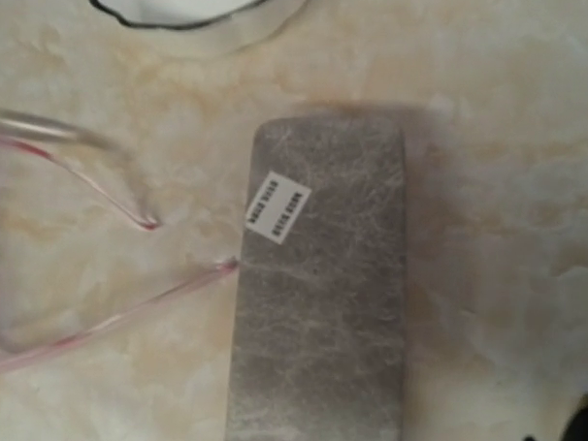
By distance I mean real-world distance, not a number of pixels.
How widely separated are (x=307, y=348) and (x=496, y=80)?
0.168 m

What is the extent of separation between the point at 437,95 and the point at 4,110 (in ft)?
0.885

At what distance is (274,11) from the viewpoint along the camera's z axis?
244mm

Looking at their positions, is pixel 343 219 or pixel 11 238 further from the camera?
pixel 11 238

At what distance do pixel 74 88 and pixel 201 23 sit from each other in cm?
11.1

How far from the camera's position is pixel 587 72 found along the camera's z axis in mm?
235

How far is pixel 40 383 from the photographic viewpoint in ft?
0.753

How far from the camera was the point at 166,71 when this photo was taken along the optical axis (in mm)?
279

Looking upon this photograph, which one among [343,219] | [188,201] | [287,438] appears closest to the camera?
[287,438]

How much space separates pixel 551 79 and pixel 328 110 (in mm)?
119

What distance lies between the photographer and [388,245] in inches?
7.40

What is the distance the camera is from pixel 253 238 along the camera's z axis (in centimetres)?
19.9

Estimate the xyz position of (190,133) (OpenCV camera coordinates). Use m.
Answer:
(-0.056, -0.047, 0.262)

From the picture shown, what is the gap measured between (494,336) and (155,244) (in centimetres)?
16.6

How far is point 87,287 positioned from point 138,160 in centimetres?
7.3

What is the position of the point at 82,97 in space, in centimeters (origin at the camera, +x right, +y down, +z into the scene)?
(-12.9, -7.6, 28.5)

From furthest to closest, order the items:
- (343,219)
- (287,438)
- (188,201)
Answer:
(188,201), (343,219), (287,438)

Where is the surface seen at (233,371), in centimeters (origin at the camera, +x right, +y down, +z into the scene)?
(-2.3, 5.8, 18.3)

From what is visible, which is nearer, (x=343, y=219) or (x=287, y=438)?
(x=287, y=438)

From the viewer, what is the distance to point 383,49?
259 millimetres

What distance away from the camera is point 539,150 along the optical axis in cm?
22.6

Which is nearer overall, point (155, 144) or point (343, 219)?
point (343, 219)

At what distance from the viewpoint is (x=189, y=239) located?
0.792ft
